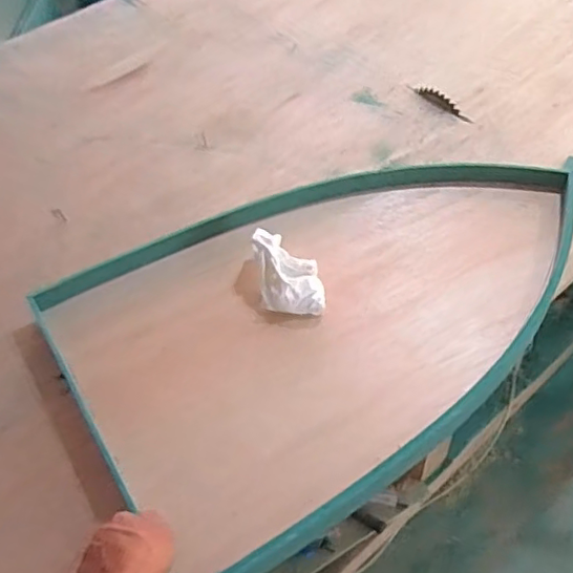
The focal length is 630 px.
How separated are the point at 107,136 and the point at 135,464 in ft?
2.16

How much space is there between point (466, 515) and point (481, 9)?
1150 millimetres

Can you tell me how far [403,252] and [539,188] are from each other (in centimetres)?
25.9

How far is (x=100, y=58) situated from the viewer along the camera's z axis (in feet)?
4.25

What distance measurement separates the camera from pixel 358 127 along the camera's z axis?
3.733 feet

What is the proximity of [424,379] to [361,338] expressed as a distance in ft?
0.34

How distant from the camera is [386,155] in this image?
3.573 ft

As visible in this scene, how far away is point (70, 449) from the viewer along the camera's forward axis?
778 millimetres

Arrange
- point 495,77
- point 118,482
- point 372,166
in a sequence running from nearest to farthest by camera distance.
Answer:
1. point 118,482
2. point 372,166
3. point 495,77

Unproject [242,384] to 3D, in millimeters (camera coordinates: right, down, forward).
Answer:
(-54, 130, 813)

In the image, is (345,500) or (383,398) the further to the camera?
(383,398)

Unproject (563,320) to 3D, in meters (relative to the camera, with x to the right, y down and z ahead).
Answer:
(0.758, 0.096, 1.645)

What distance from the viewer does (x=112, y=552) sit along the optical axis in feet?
1.96

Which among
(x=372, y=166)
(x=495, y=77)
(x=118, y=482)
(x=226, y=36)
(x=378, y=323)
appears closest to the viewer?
(x=118, y=482)

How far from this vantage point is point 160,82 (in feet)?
4.14

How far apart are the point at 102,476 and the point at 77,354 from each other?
17.2 cm

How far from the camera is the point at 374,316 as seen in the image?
86.3 cm

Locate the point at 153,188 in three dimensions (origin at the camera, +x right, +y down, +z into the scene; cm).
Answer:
(-21.2, -15.6, 106.3)

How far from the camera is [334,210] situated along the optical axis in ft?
3.24

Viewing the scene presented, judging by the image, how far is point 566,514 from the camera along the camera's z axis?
55.20 inches

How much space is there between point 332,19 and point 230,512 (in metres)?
1.06

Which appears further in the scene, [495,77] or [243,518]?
[495,77]

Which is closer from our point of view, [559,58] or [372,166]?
[372,166]
